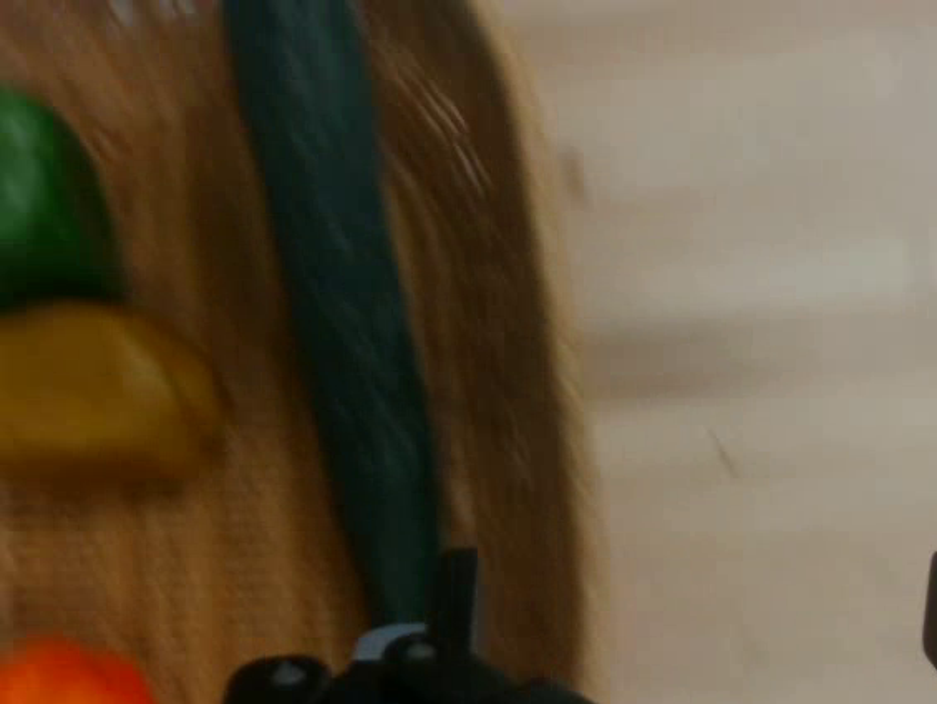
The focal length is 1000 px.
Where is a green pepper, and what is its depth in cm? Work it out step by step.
Position in the image: (57, 231)
Edge pixels: (61, 118), (61, 296)
Apparent size = 296 − 118 = 178 px
True size ≈ 5.8 cm
Depth = focal length × true size / apparent size = 1000 × 5.8 / 178 = 32.6 cm
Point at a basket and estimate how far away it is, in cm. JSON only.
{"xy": [223, 572], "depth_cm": 35.0}
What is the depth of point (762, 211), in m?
0.35
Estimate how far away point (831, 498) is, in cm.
32.9
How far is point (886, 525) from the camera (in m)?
0.33
